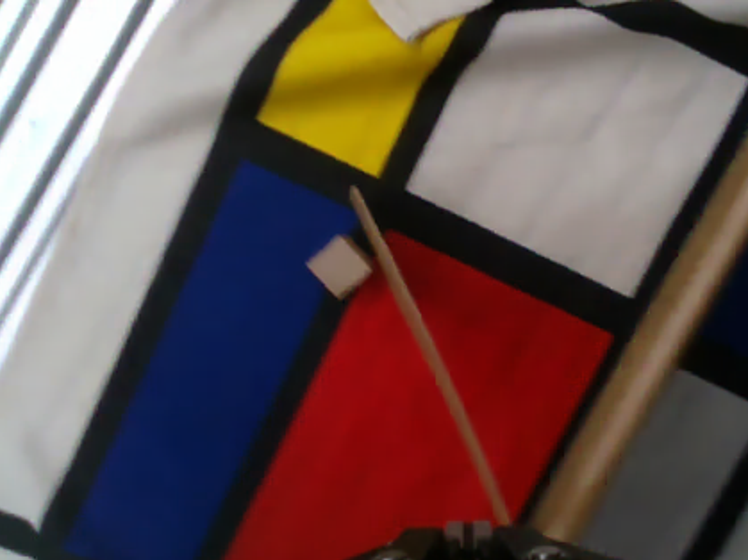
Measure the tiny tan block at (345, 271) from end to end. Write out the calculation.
True size ≈ 3.1 cm
Edge pixels: (323, 249), (359, 284)
Apparent size = sqrt((359 - 323)^2 + (284 - 249)^2) = 50 px
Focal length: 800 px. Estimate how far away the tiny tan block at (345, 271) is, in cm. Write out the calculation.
Distance from the camera = focal length * true size / apparent size = 800 * 3.1 / 50 = 49.6 cm
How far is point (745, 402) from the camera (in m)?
0.547
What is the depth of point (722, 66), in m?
0.511
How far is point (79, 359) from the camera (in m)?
0.538
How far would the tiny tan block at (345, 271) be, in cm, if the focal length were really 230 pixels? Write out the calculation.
Distance from the camera = focal length * true size / apparent size = 230 * 3.1 / 50 = 14.3 cm
